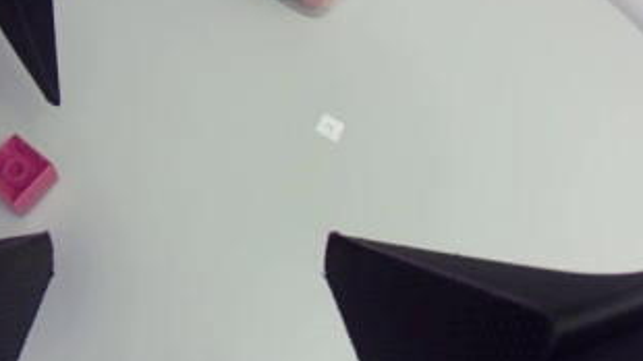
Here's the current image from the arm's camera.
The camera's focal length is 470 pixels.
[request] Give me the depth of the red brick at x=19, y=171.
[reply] 8.6 in
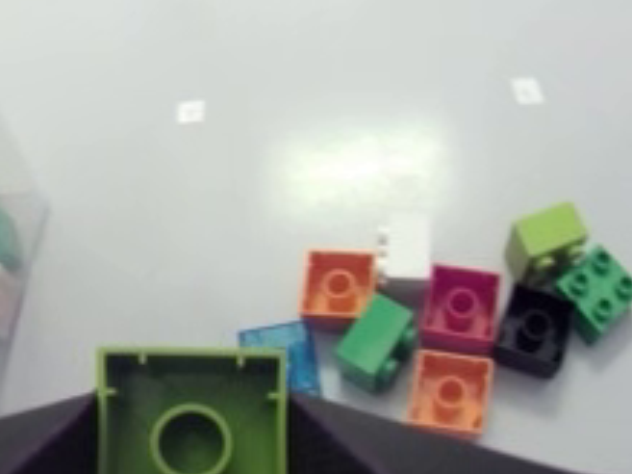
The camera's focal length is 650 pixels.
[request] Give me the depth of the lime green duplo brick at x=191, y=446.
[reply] 4.1 in
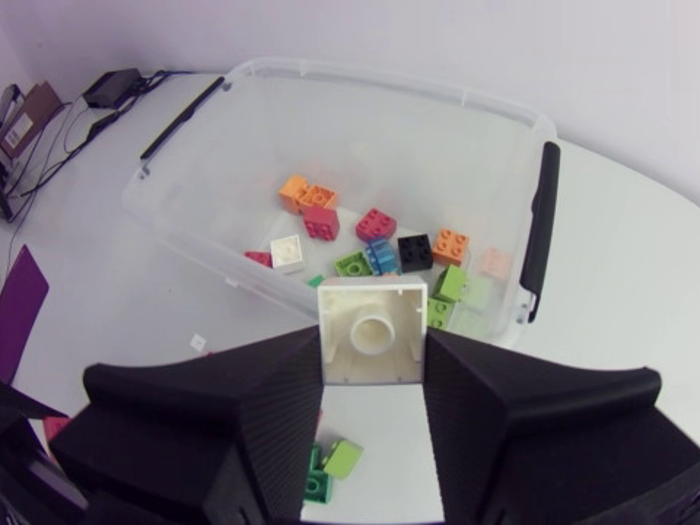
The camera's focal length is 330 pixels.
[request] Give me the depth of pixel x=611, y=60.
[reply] 10.4 in
